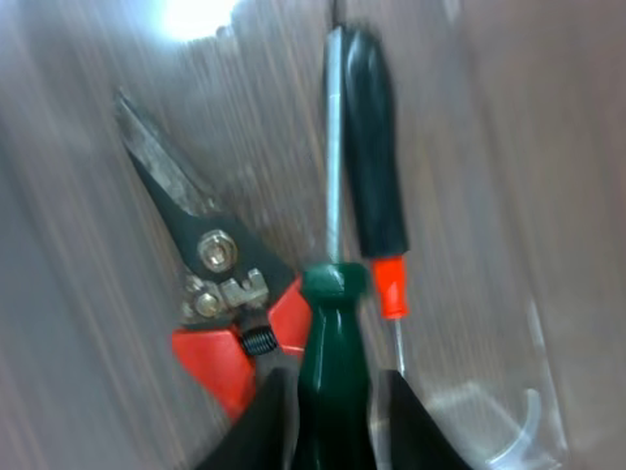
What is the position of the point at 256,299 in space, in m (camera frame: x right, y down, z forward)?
(-0.018, 0.021, 0.138)

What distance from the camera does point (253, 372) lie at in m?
0.141

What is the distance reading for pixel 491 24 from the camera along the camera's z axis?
0.508 feet

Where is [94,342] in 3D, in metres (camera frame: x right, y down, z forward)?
(-0.077, 0.038, 0.153)

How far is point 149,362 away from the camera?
0.156 meters

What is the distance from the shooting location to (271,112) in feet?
0.492

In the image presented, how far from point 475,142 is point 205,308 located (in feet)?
0.380

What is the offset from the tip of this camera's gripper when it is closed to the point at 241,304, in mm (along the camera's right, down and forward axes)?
(-28, -12, 43)

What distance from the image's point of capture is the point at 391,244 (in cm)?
14.6

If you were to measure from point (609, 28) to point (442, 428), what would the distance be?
176 mm

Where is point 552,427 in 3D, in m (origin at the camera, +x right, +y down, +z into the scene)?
(0.106, 0.085, 0.180)

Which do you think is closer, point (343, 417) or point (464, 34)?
point (343, 417)

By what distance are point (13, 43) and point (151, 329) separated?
4.06 inches

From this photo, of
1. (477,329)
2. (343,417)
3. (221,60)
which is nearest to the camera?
(343,417)

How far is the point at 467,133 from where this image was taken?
6.27 inches

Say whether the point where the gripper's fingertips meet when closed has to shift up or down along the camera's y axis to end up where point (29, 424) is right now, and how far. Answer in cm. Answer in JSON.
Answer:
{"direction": "down", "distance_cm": 3.3}

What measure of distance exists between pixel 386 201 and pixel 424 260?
35 millimetres

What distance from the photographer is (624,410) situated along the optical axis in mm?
184

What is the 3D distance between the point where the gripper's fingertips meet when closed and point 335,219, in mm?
74

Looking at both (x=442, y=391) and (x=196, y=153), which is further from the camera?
(x=442, y=391)

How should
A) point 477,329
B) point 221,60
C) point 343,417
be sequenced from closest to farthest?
1. point 343,417
2. point 221,60
3. point 477,329

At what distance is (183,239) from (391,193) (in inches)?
2.74

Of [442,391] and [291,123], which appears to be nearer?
[291,123]

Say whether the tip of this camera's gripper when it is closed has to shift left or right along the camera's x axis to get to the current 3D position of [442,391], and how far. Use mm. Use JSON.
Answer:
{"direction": "right", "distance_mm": 49}

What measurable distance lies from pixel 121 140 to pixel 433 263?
12.0 cm

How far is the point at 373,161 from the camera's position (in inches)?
5.51

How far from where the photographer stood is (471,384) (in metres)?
0.173
